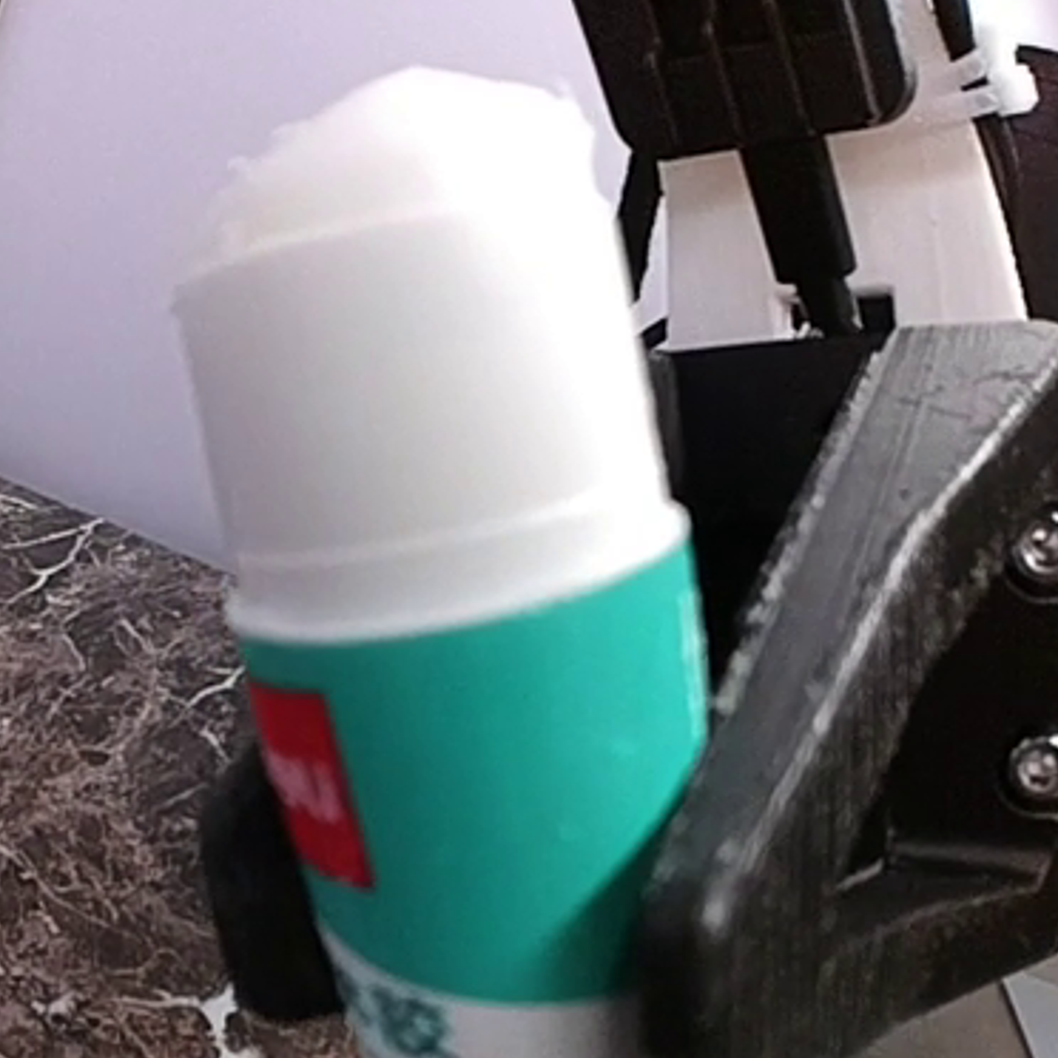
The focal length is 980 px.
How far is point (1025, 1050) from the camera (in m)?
0.54
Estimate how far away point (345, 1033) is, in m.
0.40
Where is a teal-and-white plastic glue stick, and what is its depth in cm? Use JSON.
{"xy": [465, 607], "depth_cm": 4.6}
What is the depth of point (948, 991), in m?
0.07
